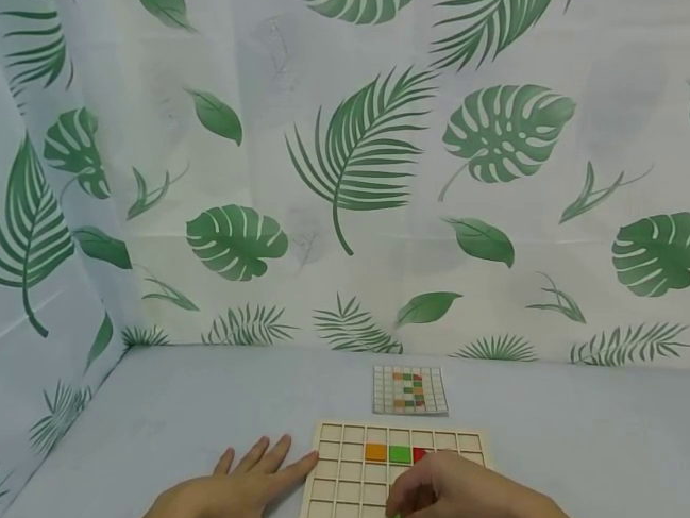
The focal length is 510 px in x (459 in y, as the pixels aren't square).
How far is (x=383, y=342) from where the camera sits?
0.84m

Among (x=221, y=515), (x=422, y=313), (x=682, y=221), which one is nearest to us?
(x=221, y=515)

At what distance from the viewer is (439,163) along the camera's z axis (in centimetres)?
64.1

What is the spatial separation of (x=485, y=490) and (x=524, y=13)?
536 mm

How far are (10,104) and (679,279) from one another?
2.673ft

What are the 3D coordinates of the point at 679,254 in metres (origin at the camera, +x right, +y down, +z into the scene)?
(0.437, -0.007, 0.683)

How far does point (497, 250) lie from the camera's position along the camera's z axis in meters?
0.71

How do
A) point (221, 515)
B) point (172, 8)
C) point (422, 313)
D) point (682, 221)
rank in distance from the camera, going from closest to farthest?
point (221, 515), point (172, 8), point (682, 221), point (422, 313)

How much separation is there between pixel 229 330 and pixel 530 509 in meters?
0.53

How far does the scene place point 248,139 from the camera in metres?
0.66

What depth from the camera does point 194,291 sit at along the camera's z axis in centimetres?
79.8

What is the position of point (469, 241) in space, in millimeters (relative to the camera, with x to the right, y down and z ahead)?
(169, -27, 699)

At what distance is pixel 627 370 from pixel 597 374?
2.28 inches

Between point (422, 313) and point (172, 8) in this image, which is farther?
point (422, 313)

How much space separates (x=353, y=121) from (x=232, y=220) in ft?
0.76

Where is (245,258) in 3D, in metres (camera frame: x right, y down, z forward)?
(-0.146, -0.001, 0.748)

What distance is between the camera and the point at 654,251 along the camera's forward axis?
0.69m

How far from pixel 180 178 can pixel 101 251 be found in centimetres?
15.2

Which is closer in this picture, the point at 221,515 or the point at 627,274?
the point at 221,515

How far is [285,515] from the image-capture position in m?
0.58

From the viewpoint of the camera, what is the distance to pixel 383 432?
0.69 m

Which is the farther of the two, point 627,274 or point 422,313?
point 422,313

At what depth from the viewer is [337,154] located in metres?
0.66
